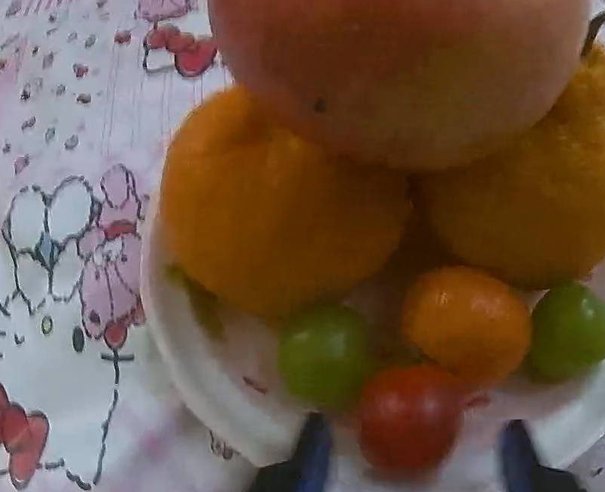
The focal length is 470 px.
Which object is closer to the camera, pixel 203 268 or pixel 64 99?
pixel 203 268

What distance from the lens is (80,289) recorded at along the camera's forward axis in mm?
178

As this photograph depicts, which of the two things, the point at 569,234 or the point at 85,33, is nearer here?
the point at 569,234

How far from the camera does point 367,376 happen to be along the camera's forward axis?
13.9 cm

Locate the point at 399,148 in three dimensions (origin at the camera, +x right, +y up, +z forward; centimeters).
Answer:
(1.8, 1.9, 8.7)

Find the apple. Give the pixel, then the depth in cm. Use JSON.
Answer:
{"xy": [400, 7], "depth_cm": 6.4}

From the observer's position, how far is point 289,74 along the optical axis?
0.260ft

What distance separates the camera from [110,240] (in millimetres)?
188

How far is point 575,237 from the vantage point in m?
0.125

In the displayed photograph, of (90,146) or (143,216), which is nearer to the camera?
(143,216)

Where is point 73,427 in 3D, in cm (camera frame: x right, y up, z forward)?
(-9.0, -6.3, 15.2)

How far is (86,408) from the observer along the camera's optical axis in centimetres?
15.6

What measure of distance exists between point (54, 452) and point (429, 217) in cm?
16.0

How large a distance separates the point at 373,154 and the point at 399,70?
25 millimetres

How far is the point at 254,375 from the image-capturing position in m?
0.153

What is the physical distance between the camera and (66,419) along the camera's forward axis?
0.154m

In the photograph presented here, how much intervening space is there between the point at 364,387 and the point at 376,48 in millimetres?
94

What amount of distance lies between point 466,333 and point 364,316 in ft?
0.111
